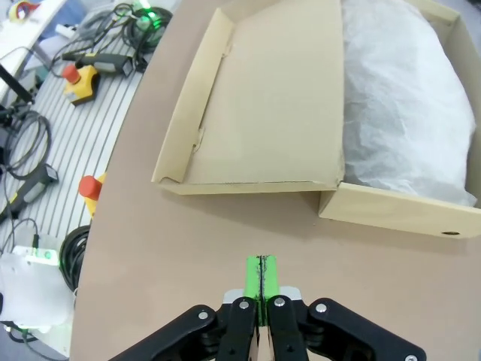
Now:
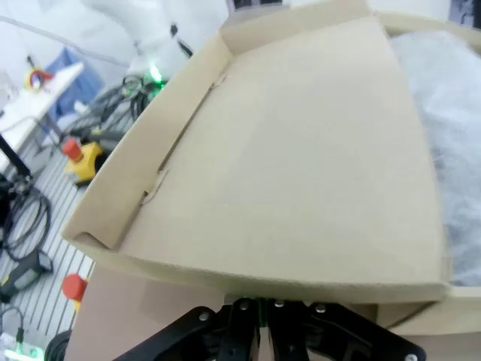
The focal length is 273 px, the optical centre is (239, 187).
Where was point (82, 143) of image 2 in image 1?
[77, 66]
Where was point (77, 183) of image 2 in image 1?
[74, 102]
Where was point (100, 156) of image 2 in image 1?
[95, 76]
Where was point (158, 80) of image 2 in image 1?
[147, 8]
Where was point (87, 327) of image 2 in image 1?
[105, 215]
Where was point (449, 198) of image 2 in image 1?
[364, 127]
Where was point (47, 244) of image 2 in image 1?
[50, 158]
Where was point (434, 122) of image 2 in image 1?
[367, 74]
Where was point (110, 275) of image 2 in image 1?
[122, 173]
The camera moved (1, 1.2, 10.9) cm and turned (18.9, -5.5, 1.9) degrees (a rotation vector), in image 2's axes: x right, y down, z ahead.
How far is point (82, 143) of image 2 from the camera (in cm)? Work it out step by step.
Same point in image 1: (77, 66)
Lens distortion: too large to triangulate
Estimated depth ≈ 60.4 cm
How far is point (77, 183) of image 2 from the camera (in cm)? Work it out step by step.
Same point in image 1: (74, 102)
Lens distortion: too large to triangulate
Estimated depth ≈ 55.8 cm
